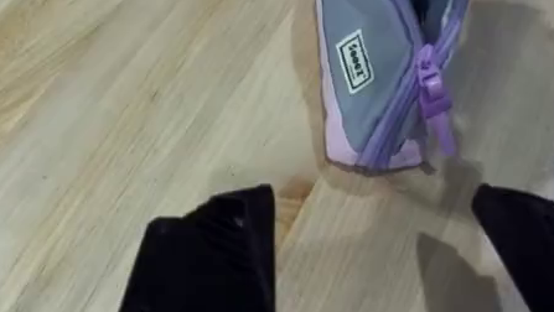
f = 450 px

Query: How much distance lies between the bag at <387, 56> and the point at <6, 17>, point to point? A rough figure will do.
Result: Roughly 34cm
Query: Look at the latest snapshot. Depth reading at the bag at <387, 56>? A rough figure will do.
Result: Roughly 27cm
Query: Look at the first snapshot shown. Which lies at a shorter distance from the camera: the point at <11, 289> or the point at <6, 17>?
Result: The point at <11, 289>
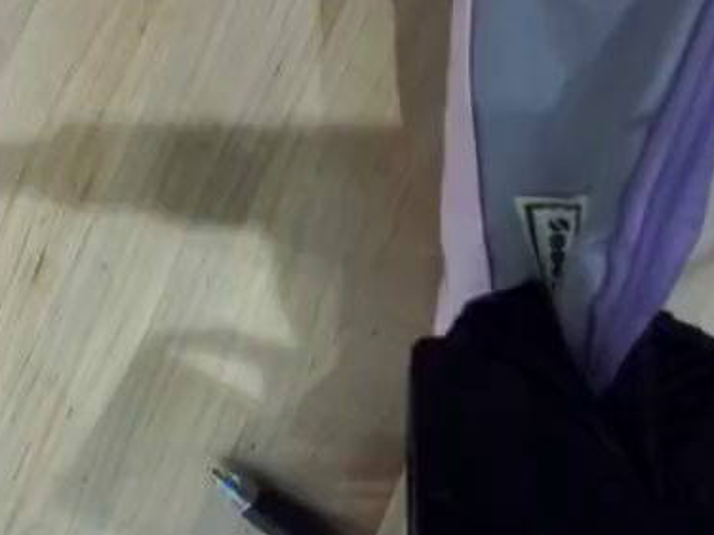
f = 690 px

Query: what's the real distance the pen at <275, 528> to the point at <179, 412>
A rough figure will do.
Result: Roughly 5cm
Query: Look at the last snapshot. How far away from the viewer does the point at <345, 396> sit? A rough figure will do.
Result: Roughly 26cm
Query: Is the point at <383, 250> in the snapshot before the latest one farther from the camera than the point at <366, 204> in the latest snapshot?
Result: Yes
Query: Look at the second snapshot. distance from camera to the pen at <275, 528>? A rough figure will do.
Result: Roughly 25cm
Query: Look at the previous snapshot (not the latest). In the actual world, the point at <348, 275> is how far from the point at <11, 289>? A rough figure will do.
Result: Roughly 23cm
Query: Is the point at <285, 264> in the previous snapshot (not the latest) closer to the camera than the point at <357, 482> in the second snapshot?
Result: No
